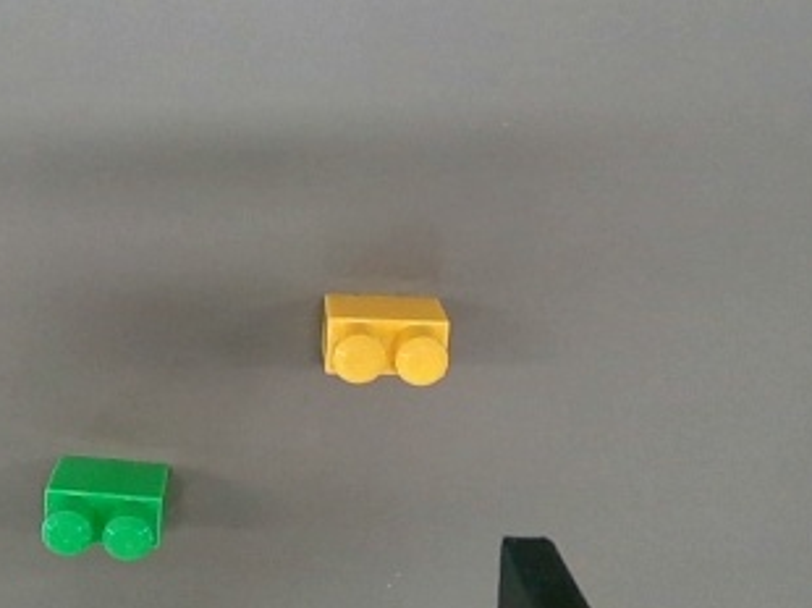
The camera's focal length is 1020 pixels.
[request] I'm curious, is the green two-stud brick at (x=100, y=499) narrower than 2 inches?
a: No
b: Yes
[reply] a
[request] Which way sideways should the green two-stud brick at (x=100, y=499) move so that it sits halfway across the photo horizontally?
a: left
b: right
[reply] b
